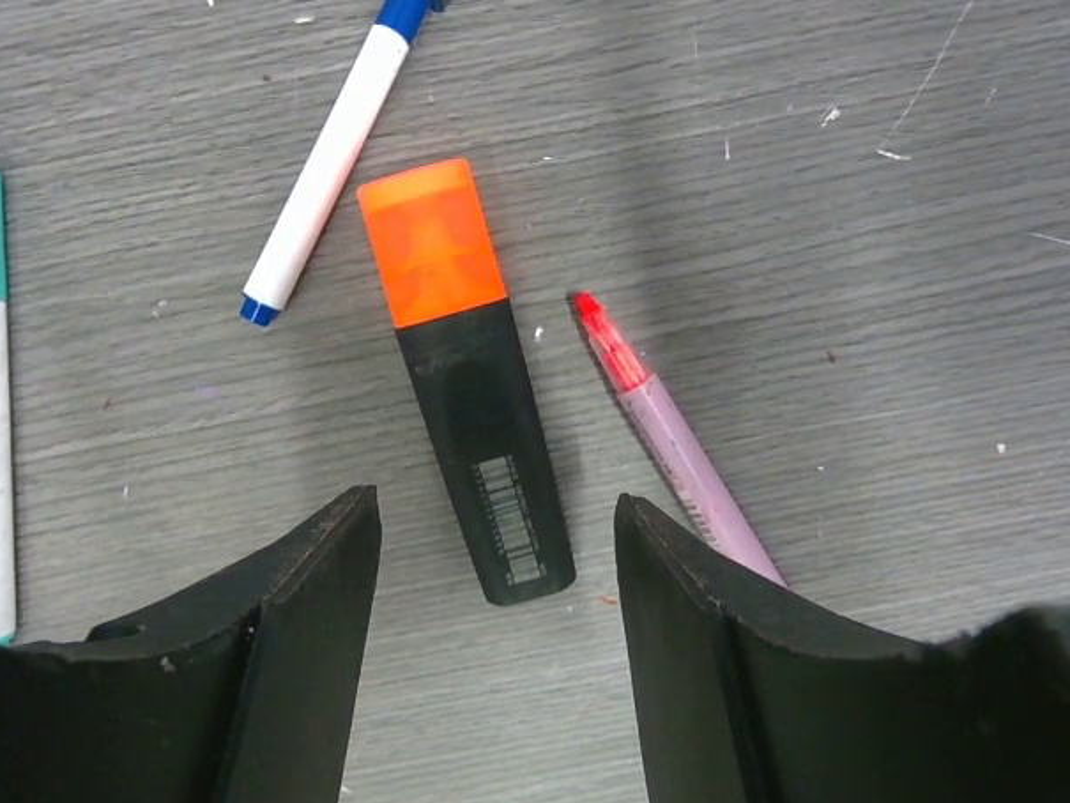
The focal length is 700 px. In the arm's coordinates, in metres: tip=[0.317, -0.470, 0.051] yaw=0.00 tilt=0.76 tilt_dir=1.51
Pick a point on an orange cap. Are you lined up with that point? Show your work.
Orange cap: at (423, 213)
Going straight down, the gripper lands at: (491, 490)
Gap right in the picture ≈ -0.015 m
Gap up in the picture ≈ 0.063 m
Picture right, in the arm's axes = (cos(yaw), sin(yaw)) = (cos(0.00), sin(0.00)) = (1.000, 0.000)
Picture up, in the arm's axes = (-sin(yaw), cos(yaw)) = (0.000, 1.000)
Move = gap right × picture right + gap up × picture up = -0.015 × (1.000, 0.000) + 0.063 × (0.000, 1.000) = (-0.015, 0.063) m
New position = tip + move = (0.317, -0.470) + (-0.015, 0.063) = (0.302, -0.407) m
Length of the move = √((-0.015)² + 0.063²) = 0.065 m
Lined up (within 0.02 m)? 0.065 ≥ 0.02, so no
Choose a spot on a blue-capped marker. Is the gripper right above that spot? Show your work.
Blue-capped marker: at (310, 204)
Going straight down, the gripper lands at: (491, 490)
Gap right in the picture ≈ -0.042 m
Gap up in the picture ≈ 0.066 m
Picture right, in the arm's axes = (cos(yaw), sin(yaw)) = (cos(0.00), sin(0.00)) = (1.000, 0.000)
Picture up, in the arm's axes = (-sin(yaw), cos(yaw)) = (0.000, 1.000)
Move = gap right × picture right + gap up × picture up = -0.042 × (1.000, 0.000) + 0.066 × (0.000, 1.000) = (-0.042, 0.066) m
New position = tip + move = (0.317, -0.470) + (-0.042, 0.066) = (0.275, -0.404) m
Length of the move = √((-0.042)² + 0.066²) = 0.078 m
Lined up (within 0.02 m)? 0.078 ≥ 0.02, so no
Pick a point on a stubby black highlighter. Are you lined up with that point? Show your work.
Stubby black highlighter: at (446, 296)
Going straight down, the gripper lands at: (491, 490)
Gap right in the picture ≈ -0.010 m
Gap up in the picture ≈ 0.045 m
Picture right, in the arm's axes = (cos(yaw), sin(yaw)) = (cos(0.00), sin(0.00)) = (1.000, 0.000)
Picture up, in the arm's axes = (-sin(yaw), cos(yaw)) = (0.000, 1.000)
Move = gap right × picture right + gap up × picture up = -0.010 × (1.000, 0.000) + 0.045 × (0.000, 1.000) = (-0.010, 0.045) m
New position = tip + move = (0.317, -0.470) + (-0.010, 0.045) = (0.307, -0.425) m
Length of the move = √((-0.010)² + 0.045²) = 0.046 m
Lined up (within 0.02 m)? 0.046 ≥ 0.02, so no
